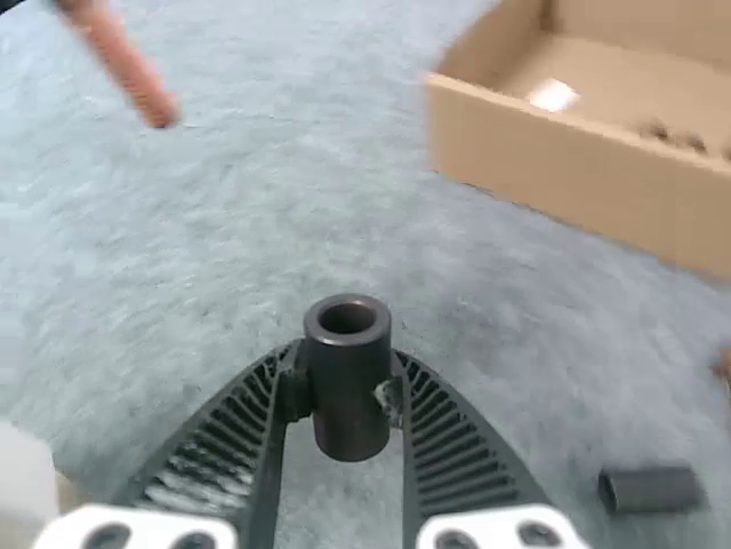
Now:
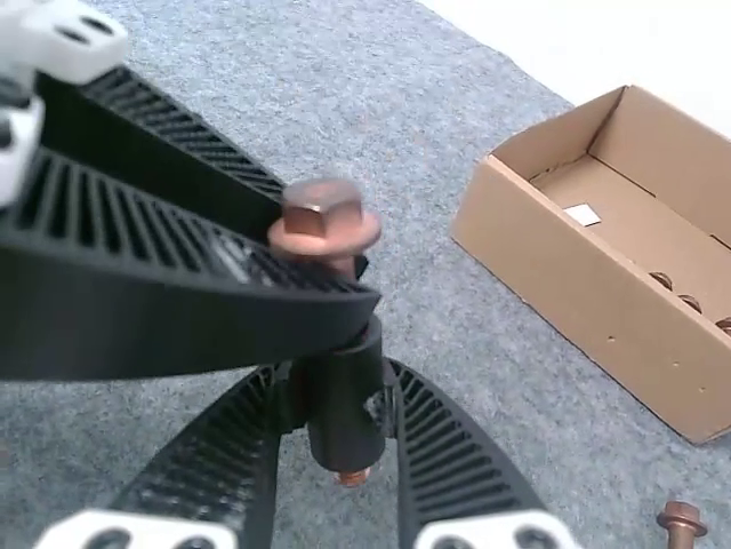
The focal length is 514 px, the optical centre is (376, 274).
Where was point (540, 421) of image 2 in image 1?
[571, 316]
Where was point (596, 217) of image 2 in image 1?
[571, 92]
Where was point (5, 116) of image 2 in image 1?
out of view
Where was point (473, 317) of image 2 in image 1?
[475, 238]
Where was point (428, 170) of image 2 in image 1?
[391, 113]
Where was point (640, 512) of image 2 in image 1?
[693, 371]
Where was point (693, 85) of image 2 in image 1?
out of view
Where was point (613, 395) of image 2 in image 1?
[638, 264]
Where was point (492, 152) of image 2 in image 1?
[437, 70]
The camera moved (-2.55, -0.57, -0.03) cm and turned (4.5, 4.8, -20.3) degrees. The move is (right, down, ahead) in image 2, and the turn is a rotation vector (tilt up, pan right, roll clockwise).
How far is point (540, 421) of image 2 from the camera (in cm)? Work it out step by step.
Match in image 1: (571, 316)
Lens distortion: small
Without the rotation = (571, 316) rotated by (-4.5, -4.8, 20.3) degrees = (493, 412)
Disparity in x = 493 − 540 = -47 px
Pixels from centre = 493 − 376 = 117 px
Depth = (focal length × move right − pixels from centre × move ahead) / disparity = (514 × (-2.55) − 117 × (-0.03)) / (-47) = (-1310.7 − (-3.51)) / (-47) = -1307.19 / (-47) = 27.8 cm
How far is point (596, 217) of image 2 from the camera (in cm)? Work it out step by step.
Match in image 1: (571, 92)
Lens distortion: small
Without the rotation = (571, 92) rotated by (-4.5, -4.8, 20.3) degrees = (562, 207)
Disparity in x = 562 − 596 = -34 px
Pixels from centre = 562 − 376 = 186 px
Depth = (focal length × move right − pixels from centre × move ahead) / disparity = (514 × (-2.55) − 186 × (-0.03)) / (-34) = (-1310.7 − (-5.58)) / (-34) = -1305.12 / (-34) = 38.4 cm
